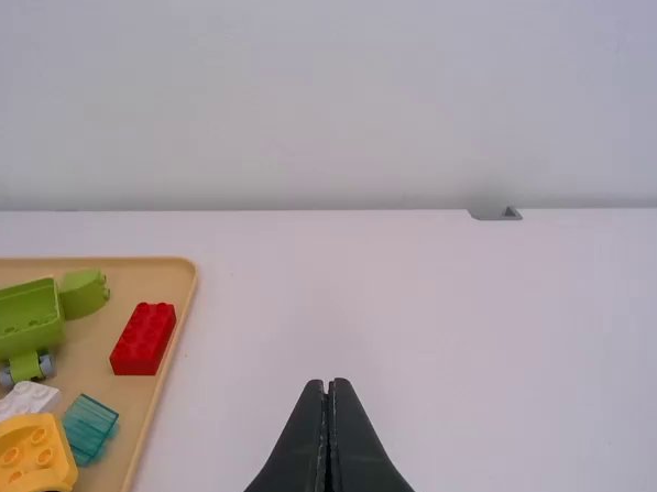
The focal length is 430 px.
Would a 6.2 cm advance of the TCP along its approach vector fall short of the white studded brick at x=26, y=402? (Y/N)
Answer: Y
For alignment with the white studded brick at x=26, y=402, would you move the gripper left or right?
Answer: Going by the photo, left.
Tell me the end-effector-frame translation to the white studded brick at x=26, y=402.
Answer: You'd move 20.6 cm left, 15.5 cm down and 14.9 cm forward.
